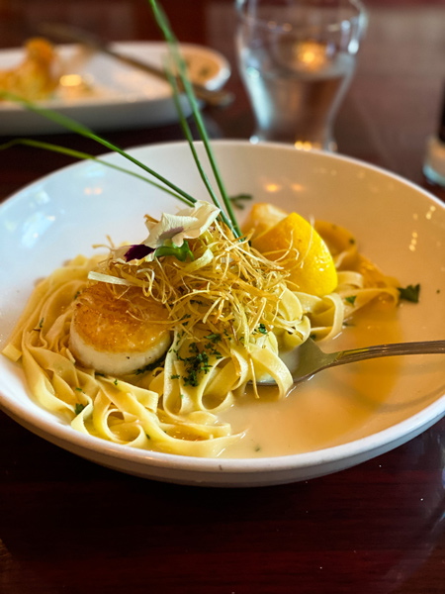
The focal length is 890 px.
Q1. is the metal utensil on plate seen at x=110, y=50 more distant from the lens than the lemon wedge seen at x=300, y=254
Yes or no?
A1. yes

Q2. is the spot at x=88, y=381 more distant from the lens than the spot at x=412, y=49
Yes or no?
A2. no

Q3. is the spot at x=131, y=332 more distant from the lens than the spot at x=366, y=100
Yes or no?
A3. no

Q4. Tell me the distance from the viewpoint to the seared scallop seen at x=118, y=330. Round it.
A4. approximately 16 inches

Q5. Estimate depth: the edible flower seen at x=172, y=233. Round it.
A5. approximately 16 inches

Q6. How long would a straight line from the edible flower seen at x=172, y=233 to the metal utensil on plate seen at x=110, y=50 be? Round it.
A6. approximately 13 inches

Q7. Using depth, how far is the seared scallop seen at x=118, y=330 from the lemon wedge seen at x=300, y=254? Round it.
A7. approximately 4 inches

